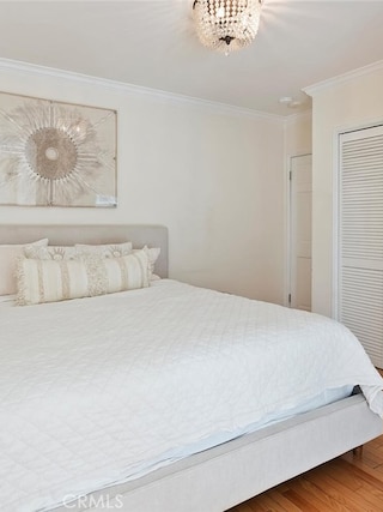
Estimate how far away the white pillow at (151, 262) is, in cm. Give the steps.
Endpoints: (144, 246), (160, 279)
Real span ≈ 30.0 cm
Span in the image = sqrt((160 - 144)^2 + (279 - 246)^2) = 37 px
Focal length ≈ 390 px
Depth = focal length * real span / span in the image = 390 * 30.0 / 37 = 316.2 cm
